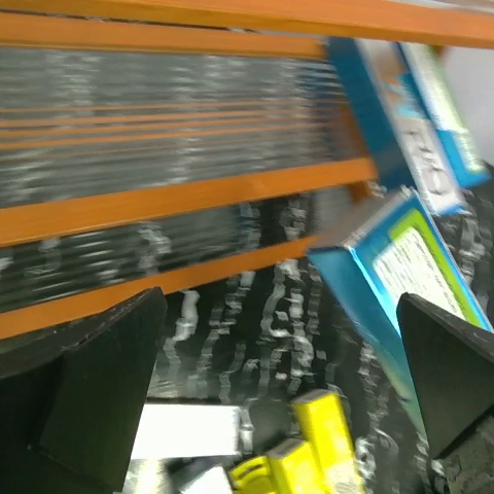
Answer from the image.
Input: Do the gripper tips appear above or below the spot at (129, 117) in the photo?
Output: The gripper tips appear below the spot at (129, 117) in the photo.
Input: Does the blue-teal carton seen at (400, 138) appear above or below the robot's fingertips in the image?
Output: In the image, the blue-teal carton seen at (400, 138) is above the robot's fingertips.
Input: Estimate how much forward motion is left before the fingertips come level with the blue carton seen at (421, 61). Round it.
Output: Roughly 30 centimeters.
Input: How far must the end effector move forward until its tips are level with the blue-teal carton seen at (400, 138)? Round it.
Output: The blue-teal carton seen at (400, 138): 21 centimeters.
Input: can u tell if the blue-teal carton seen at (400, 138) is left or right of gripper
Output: Looks like right.
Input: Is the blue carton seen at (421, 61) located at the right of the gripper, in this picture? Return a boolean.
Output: true
